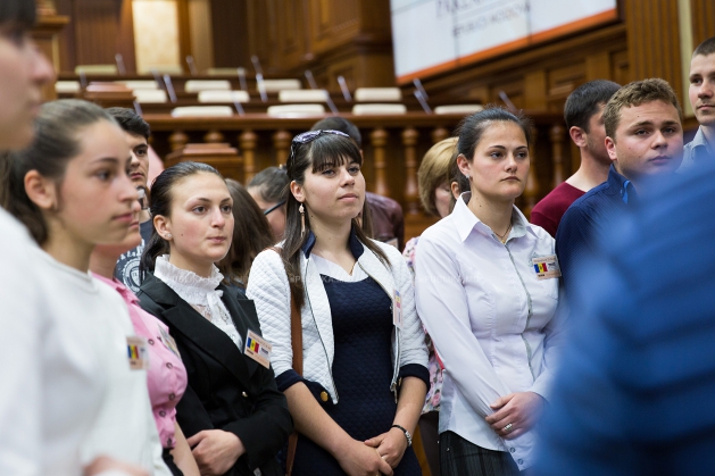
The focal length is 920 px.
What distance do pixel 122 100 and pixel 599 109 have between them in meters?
3.13

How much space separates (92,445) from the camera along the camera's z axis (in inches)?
56.5

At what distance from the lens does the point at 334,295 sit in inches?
107

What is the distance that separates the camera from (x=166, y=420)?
76.4 inches

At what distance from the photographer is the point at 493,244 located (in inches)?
112

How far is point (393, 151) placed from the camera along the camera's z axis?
722cm

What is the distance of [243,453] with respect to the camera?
2252 millimetres

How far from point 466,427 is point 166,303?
0.97m

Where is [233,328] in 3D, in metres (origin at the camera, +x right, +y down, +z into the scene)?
(-0.33, 0.24, 2.40)

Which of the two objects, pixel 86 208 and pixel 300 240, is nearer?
pixel 86 208

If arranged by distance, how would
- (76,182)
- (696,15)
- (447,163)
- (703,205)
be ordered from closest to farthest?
(703,205), (76,182), (447,163), (696,15)

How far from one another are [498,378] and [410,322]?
34cm

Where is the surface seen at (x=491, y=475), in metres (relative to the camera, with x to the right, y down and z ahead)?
(0.39, 0.69, 2.65)

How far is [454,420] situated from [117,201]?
1513 mm

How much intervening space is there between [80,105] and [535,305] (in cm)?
164

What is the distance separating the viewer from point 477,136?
9.68ft

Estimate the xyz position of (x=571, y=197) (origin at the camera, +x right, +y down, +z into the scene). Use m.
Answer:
(0.77, -0.15, 3.30)

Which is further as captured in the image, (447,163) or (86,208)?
(447,163)

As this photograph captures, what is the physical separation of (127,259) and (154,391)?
3.30ft

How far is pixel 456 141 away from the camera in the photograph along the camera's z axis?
12.2 ft

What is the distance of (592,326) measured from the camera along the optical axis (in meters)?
0.55

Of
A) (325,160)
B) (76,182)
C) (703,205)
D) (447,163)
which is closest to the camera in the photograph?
(703,205)

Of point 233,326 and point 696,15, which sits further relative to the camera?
point 696,15
